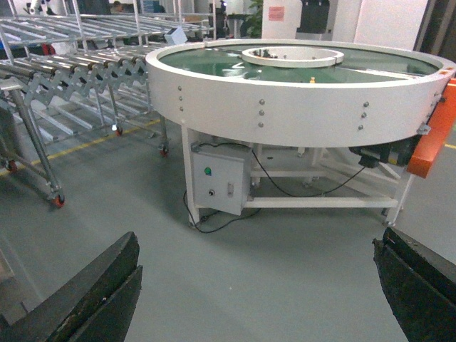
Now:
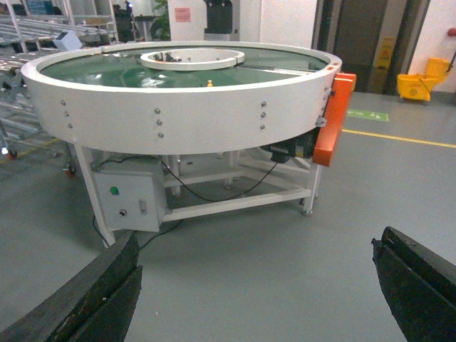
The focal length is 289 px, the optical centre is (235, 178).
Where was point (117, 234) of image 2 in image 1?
[202, 211]
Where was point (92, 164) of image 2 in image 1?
[193, 145]
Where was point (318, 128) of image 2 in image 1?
[419, 136]
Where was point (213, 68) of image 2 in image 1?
[311, 66]
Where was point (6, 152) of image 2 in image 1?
[115, 128]
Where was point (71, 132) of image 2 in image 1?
[181, 114]
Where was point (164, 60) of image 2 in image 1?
[262, 56]
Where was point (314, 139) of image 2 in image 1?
[413, 146]
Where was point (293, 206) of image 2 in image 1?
[374, 216]
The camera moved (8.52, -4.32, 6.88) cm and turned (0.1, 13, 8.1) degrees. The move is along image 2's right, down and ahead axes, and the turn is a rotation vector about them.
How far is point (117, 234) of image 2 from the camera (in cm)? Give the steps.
Same point in image 1: (202, 211)
Lens distortion: small
With the camera's turn undone = (202, 211) rotated by (-0.1, -13, -8.1) degrees = (138, 223)
Parallax in x = 138 - 117 = 21 px
Pixels from centre = 138 - 235 = -97 px
Depth = (focal length · move right - pixels from centre · move ahead) / parallax = (289 · 8.52 - (-97) · 6.88) / 21 = (2462.28 - (-667.36)) / 21 = 3129.64 / 21 = 149.0 cm
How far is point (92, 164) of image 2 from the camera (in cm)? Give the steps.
Same point in image 1: (193, 145)
Lens distortion: small
With the camera's turn undone = (193, 145) rotated by (-0.1, -13, -8.1) degrees = (118, 155)
Parallax in x = 118 - 92 = 26 px
Pixels from centre = 118 - 235 = -117 px
Depth = (focal length · move right - pixels from centre · move ahead) / parallax = (289 · 8.52 - (-117) · 6.88) / 26 = (2462.28 - (-804.96)) / 26 = 3267.24 / 26 = 125.7 cm
